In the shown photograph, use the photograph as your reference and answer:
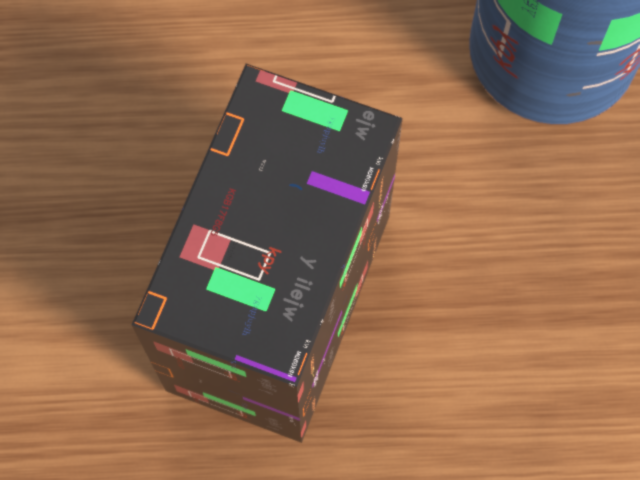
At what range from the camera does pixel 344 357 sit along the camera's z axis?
41.3 centimetres

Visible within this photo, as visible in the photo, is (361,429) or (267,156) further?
(361,429)

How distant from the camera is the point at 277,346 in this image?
0.33 meters

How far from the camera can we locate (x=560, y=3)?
0.36 metres

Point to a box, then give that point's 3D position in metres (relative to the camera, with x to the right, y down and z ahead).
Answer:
[271, 251], at (-0.012, 0.003, 0.342)

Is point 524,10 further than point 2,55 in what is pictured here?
No

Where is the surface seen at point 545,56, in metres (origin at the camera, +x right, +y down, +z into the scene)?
(0.063, -0.051, 0.390)

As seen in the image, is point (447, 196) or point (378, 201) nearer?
point (378, 201)

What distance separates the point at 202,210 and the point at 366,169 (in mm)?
42

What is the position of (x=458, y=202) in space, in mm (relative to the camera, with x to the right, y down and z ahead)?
(42, -11, 428)

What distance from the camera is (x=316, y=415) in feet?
1.34

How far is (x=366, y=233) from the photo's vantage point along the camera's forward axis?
1.210ft

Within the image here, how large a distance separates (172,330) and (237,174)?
0.04 metres

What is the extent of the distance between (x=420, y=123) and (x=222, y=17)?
7.3cm

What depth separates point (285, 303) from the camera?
13.28 inches

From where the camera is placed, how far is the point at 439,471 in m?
0.40

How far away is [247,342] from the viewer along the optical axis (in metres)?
0.33

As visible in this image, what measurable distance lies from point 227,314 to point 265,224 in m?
0.03
